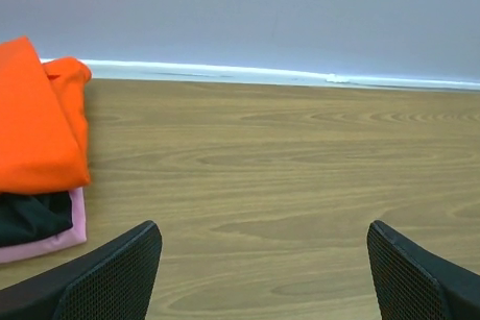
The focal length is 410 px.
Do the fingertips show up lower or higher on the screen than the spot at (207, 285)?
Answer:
higher
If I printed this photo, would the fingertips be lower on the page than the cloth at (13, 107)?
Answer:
yes
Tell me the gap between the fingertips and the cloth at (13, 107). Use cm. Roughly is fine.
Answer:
32 centimeters
